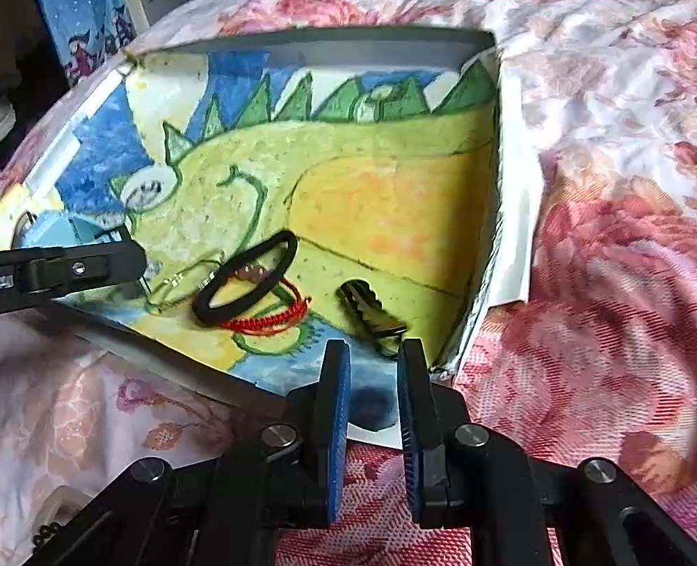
[INFO] the spot at (558, 487) depth estimate: 6.7 cm.
[INFO] the spot at (267, 131) vs the spot at (564, 204) nearer: The spot at (564, 204).
[INFO] the spot at (466, 287) or the spot at (405, 191) farther away: The spot at (405, 191).
[INFO] dist the spot at (267, 131) to the spot at (558, 487): 27.1 cm.
[INFO] the spot at (111, 313) camera range: 18.8 cm.
[INFO] estimated depth of the spot at (139, 418): 18.1 cm.
[INFO] the spot at (466, 287) to the spot at (405, 191) dist: 6.9 cm.
[INFO] Euclidean distance the spot at (111, 313) to the spot at (564, 204): 23.6 cm.
